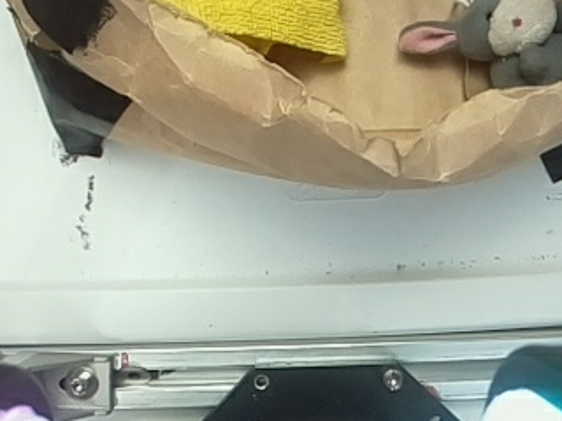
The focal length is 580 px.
### Depth of the spot at pixel (536,264) from the viewer? Use cm.
27.7cm

### Depth of the spot at pixel (72,351) from the viewer? Use cm.
27.6cm

### Depth of the spot at pixel (399,276) from the viewer? Use cm.
27.6cm

### Depth of the spot at pixel (194,402) from the viewer? Use cm.
27.3cm

### Depth of the spot at pixel (501,279) from the viewer? Use cm.
27.6cm

### Depth of the spot at pixel (65,404) from the viewer? Use cm.
26.9cm

### For the log: distance between the spot at pixel (72,351) and the spot at pixel (501,279)? Use cm.
20.7cm

